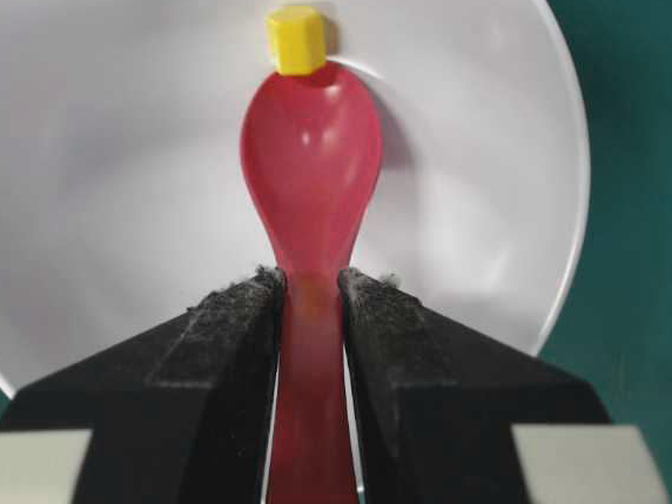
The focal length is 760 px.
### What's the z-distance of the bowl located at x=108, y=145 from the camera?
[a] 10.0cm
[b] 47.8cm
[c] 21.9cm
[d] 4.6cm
c

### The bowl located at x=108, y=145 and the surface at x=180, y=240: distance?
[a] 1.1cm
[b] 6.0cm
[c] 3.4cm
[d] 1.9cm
c

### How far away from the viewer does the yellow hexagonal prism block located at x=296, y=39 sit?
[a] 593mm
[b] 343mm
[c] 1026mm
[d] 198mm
d

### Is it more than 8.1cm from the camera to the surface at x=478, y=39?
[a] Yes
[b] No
a

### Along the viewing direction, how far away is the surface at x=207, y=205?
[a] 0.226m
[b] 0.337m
a

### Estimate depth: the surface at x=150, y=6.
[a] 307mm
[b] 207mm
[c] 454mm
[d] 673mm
b

